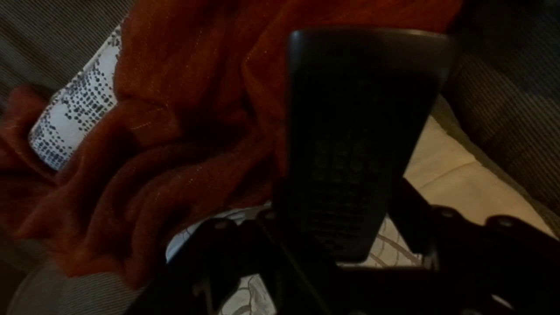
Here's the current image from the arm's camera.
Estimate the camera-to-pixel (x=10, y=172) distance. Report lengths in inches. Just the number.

21.8

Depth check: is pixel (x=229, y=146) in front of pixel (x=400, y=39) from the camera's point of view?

no

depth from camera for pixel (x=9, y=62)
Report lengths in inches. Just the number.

21.7

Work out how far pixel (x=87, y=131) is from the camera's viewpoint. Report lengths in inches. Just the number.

17.6

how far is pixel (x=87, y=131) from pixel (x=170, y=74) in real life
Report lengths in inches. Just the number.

7.5

